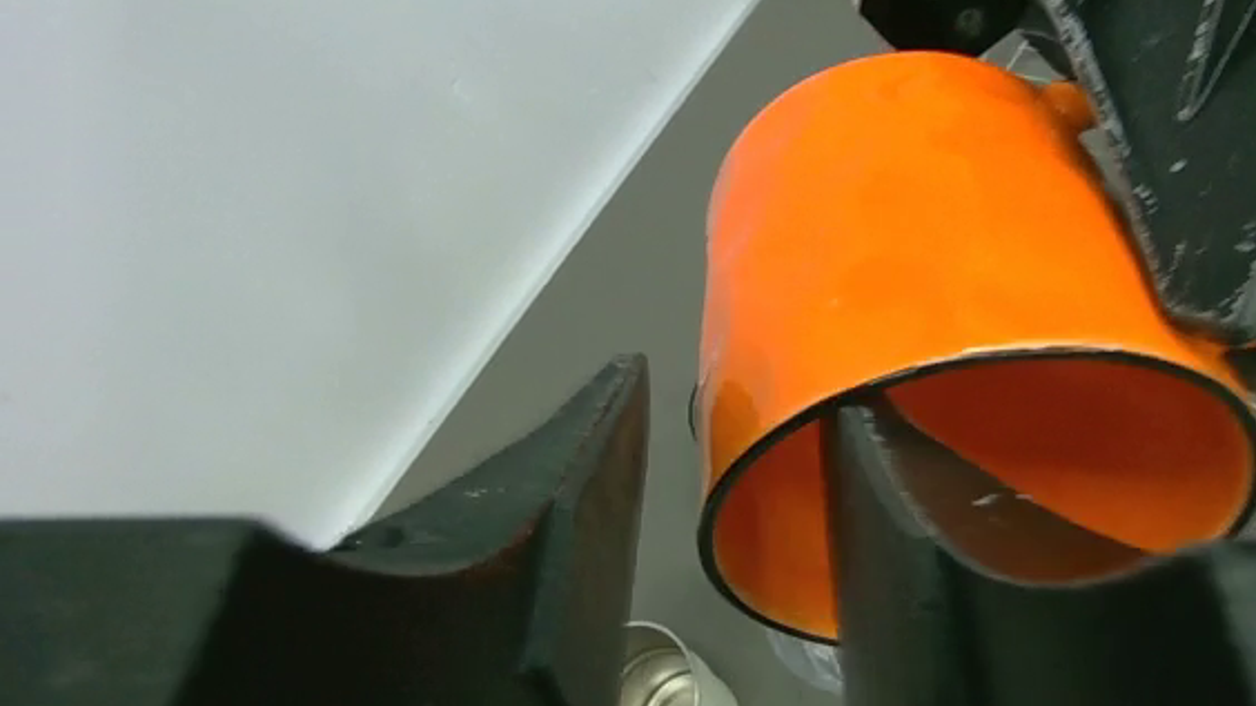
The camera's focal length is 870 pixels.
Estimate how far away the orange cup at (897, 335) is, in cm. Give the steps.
Real size ≈ 7.0 cm
Edges: (699, 387), (1144, 272)
Size in pixels = √((1144 − 699)² + (387 − 272)²) = 460 px
Distance = focal length × real size / size in pixels = 870 × 7.0 / 460 = 13.2 cm
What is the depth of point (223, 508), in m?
0.624
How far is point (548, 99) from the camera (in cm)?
76.7
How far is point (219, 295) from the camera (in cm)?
58.7
